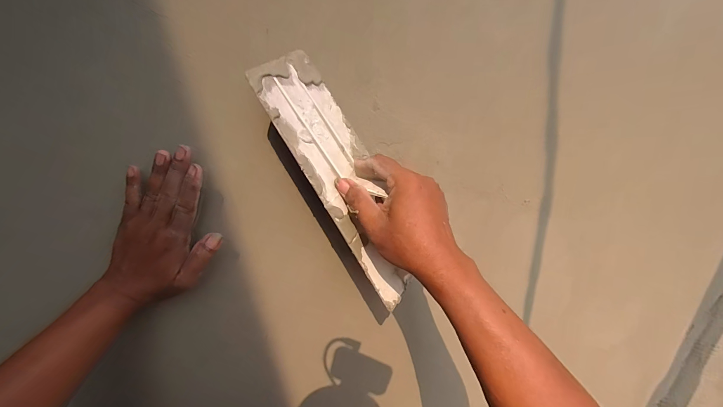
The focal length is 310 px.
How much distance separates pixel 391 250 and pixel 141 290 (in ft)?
0.971

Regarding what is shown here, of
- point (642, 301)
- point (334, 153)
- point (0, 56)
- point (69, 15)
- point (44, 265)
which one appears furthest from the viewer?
point (642, 301)

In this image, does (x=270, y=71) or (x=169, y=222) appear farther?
(x=169, y=222)

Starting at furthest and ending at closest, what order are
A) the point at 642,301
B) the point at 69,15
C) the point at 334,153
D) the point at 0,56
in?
the point at 642,301
the point at 334,153
the point at 69,15
the point at 0,56

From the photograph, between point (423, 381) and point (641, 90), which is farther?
point (423, 381)

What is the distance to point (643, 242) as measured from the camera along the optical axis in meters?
0.513

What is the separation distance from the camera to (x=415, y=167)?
41.3 centimetres

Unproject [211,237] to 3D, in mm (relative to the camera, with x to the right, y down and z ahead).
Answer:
(-170, 38, 357)

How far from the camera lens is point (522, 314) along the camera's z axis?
0.520 meters

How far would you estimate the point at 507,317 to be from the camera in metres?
0.268

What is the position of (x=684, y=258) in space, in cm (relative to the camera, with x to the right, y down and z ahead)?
(55.4, 9.4, 53.8)

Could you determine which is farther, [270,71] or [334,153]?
[334,153]

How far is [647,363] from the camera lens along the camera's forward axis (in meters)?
0.633

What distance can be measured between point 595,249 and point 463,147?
0.980 ft

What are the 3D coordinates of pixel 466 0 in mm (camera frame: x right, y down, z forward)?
(117, -227, 350)

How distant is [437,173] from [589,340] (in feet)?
1.575

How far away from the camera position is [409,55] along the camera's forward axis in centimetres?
36.3

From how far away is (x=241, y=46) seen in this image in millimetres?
327

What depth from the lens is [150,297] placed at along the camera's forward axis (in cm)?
36.3

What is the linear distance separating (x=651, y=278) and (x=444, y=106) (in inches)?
19.84

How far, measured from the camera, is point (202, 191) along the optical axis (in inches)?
13.88

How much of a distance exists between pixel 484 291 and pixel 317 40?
308 millimetres

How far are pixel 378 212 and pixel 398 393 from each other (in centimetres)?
41.4
